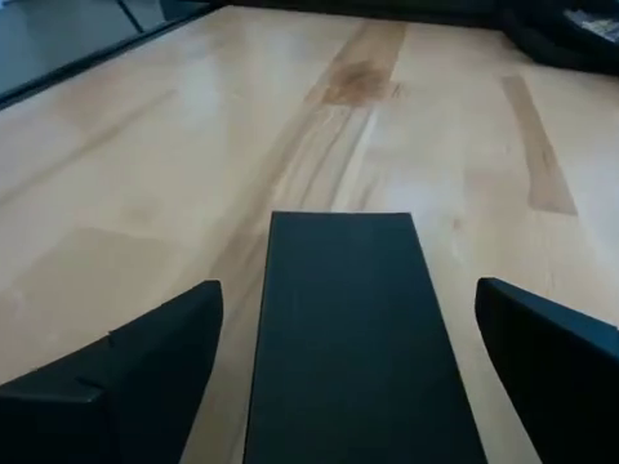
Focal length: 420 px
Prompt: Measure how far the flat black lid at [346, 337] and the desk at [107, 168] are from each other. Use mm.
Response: 168 millimetres

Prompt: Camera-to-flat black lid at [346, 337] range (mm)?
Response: 99 millimetres

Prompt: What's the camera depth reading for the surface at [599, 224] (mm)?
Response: 178 millimetres

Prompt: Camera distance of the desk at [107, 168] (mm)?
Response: 213 millimetres

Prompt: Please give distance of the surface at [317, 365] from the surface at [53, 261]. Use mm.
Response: 122 millimetres

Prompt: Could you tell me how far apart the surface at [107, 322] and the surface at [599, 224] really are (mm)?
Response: 199 millimetres

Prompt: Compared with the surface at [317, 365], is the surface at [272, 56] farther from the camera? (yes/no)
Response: Yes

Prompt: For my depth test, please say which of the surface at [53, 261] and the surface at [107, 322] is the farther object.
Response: The surface at [53, 261]

